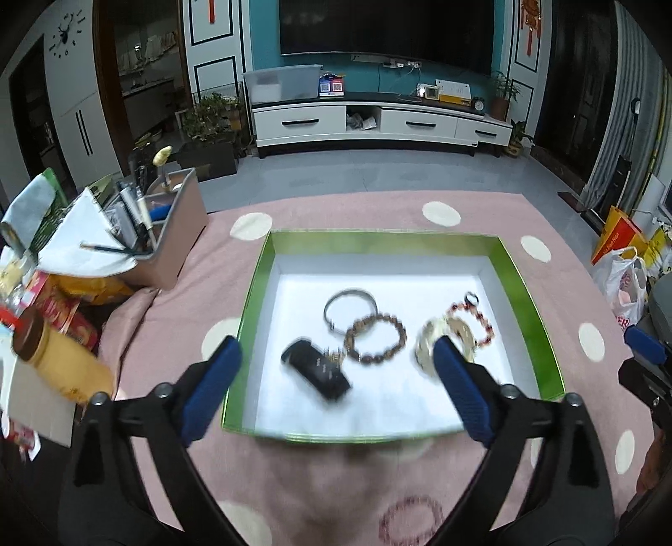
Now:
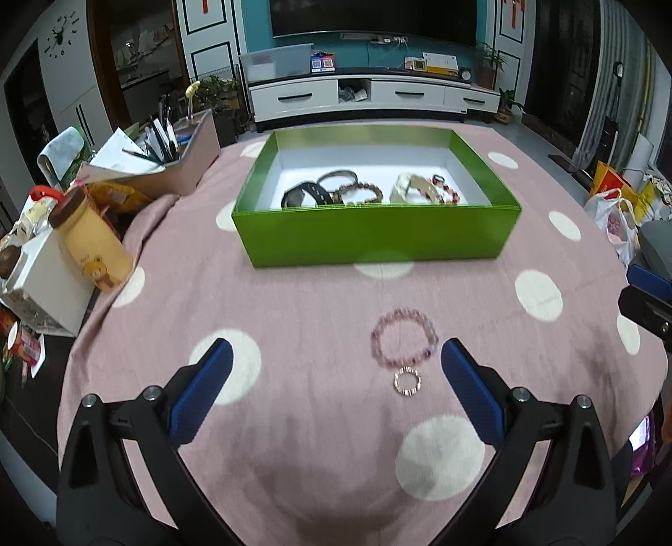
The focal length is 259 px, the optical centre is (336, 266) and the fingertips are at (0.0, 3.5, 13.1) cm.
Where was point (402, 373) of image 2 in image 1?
out of view
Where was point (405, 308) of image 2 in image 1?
[417, 495]
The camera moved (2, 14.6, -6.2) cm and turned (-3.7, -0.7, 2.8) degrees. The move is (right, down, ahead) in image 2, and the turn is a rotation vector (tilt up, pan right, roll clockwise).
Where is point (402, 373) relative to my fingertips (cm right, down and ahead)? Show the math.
Match in image 1: out of view, so can't triangulate
Depth by eye: about 18.6 cm
Right of the camera: about 5.2 cm
Down from the camera: about 8.4 cm
From the fingertips = (right, down, depth) - fingertips = (5.2, 8.4, 18.6) - (0.0, 3.5, 13.1) = (5.2, 4.9, 5.5) cm
Between the fingers? no
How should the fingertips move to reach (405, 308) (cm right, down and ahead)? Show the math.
Match in image 1: (417, 495)
Lens distortion: too large to triangulate
Depth by eye: about 22.3 cm
Right of the camera: about 6.2 cm
Down from the camera: about 3.8 cm
From the fingertips = (right, down, depth) - fingertips = (6.2, 3.8, 22.3) - (0.0, 3.5, 13.1) = (6.2, 0.3, 9.2) cm
Between the fingers? no
